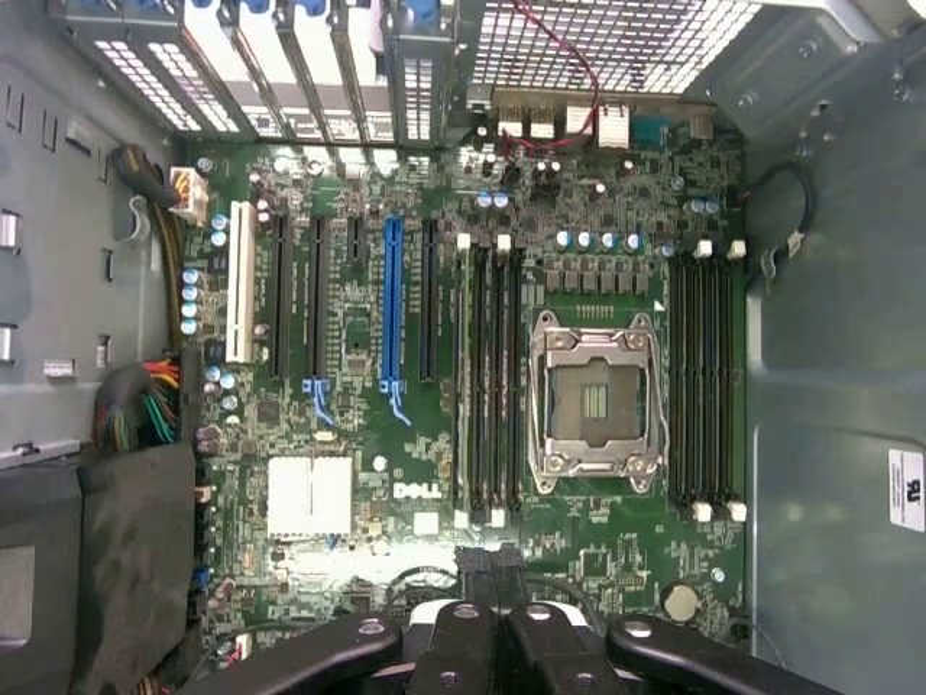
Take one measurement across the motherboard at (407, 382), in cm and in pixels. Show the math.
Actual size ≈ 31.4 cm
Edges: (196, 382), (741, 382)
Apparent size = 741 - 196 = 545 px
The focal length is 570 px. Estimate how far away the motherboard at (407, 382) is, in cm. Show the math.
Depth = focal length * actual size / apparent size = 570 * 31.4 / 545 = 32.8 cm
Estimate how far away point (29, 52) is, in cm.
20.4
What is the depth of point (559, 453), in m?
0.325
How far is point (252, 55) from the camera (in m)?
0.238
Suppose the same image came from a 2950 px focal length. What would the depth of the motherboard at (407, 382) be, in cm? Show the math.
Depth = focal length * actual size / apparent size = 2950 * 31.4 / 545 = 170.0 cm
